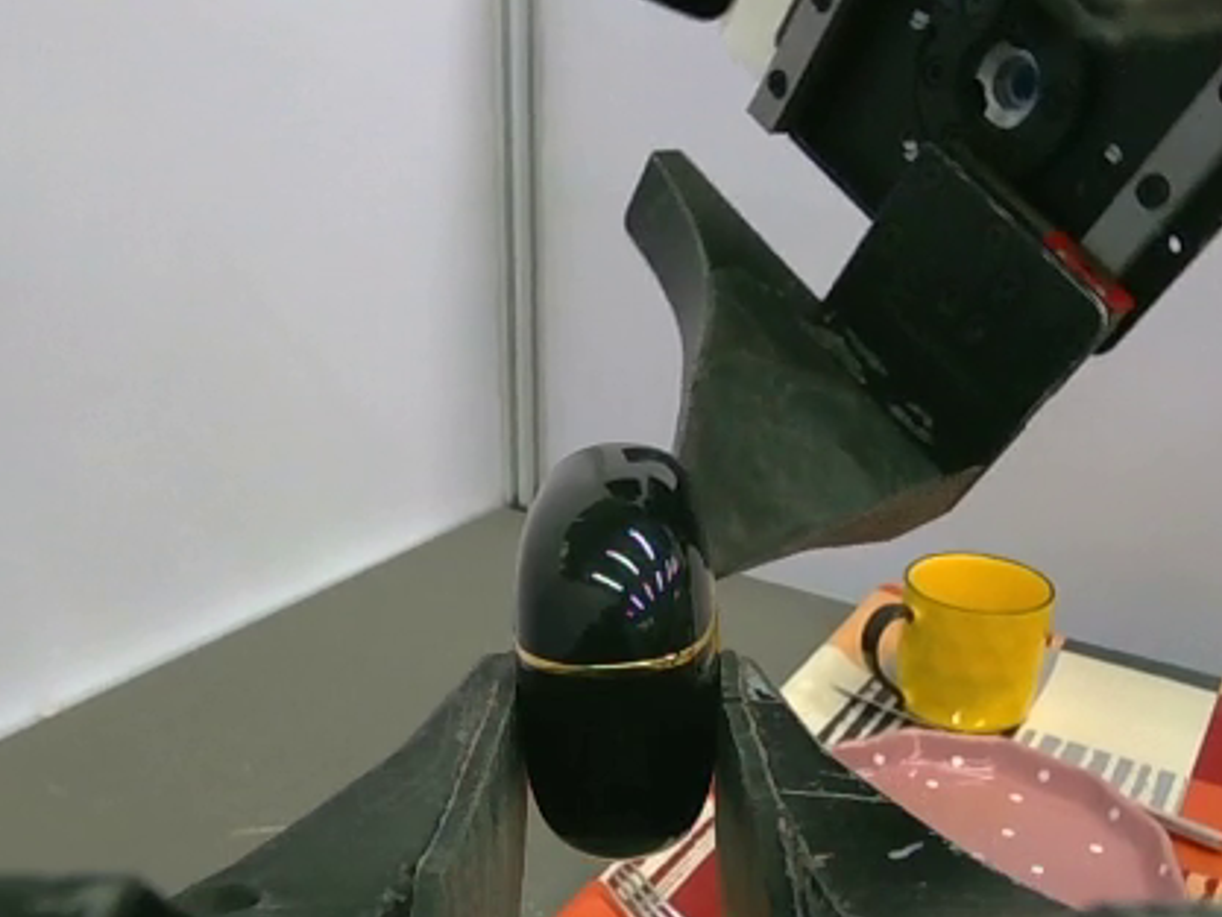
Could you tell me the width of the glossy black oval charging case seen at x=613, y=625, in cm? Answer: 2.2 centimeters
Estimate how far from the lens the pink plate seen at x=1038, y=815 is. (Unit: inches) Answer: 23.8 inches
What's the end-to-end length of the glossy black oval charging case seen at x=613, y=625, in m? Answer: 0.047 meters
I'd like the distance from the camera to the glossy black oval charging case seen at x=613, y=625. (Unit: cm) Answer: 11.8 centimeters
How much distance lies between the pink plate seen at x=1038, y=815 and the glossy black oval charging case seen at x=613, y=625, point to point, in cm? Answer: 55.3 centimeters
